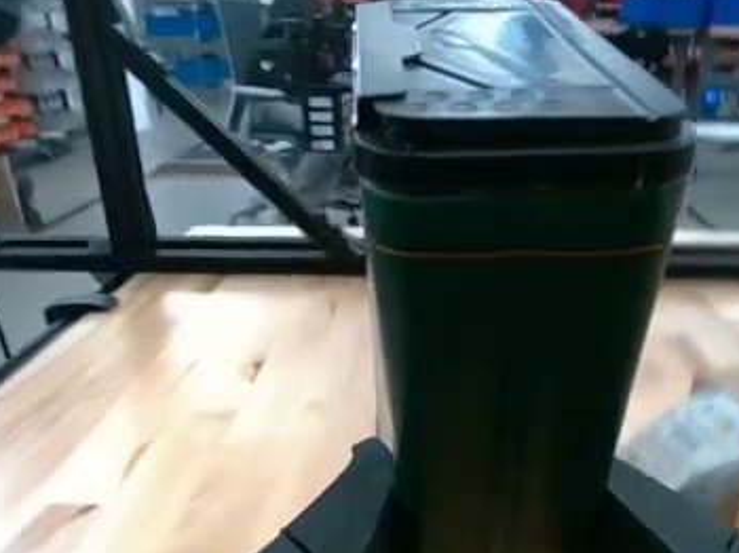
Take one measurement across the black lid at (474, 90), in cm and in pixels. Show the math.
Real span ≈ 3.0 cm
Edge pixels: (355, 90), (666, 90)
Span in the image = 666 - 355 = 311 px
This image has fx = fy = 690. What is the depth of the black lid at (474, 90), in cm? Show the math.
Depth = focal length × real span / span in the image = 690 × 3.0 / 311 = 6.7 cm
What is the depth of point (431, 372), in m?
0.07
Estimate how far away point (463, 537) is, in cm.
8.8
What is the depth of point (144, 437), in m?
0.47
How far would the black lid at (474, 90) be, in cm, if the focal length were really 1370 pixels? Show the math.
Depth = focal length × real span / span in the image = 1370 × 3.0 / 311 = 13.2 cm
